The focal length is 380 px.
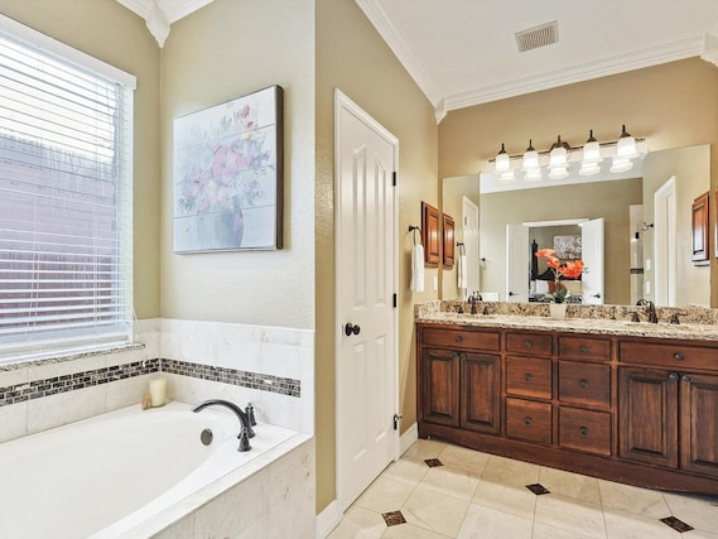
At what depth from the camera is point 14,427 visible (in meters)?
1.76

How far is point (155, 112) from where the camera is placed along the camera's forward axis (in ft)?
7.78

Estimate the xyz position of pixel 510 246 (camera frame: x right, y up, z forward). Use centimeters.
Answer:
(125, 19, 307)

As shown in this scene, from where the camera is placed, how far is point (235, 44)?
2.07 metres

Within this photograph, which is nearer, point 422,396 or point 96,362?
point 96,362

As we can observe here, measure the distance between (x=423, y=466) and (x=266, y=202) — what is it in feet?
6.31

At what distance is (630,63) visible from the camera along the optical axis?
261 cm

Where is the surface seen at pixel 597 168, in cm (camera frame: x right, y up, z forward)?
(179, 76, 276)

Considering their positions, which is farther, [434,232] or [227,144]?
[434,232]

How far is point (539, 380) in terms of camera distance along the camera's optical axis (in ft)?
7.98

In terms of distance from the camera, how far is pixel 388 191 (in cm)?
245

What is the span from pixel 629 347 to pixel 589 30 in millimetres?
2008

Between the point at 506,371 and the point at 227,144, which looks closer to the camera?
the point at 227,144

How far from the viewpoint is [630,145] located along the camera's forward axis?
257 cm

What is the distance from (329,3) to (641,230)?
8.35ft

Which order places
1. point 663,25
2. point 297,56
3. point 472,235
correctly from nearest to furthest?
point 297,56
point 663,25
point 472,235

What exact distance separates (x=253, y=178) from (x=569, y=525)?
2.35 m

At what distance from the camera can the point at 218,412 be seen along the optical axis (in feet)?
6.70

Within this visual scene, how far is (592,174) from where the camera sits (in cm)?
279

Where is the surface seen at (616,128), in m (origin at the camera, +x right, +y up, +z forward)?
(1.89, 1.04, 2.70)

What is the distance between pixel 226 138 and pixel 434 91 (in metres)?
1.88

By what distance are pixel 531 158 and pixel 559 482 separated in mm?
2258

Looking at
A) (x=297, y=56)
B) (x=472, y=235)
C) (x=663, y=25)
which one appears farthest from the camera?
(x=472, y=235)
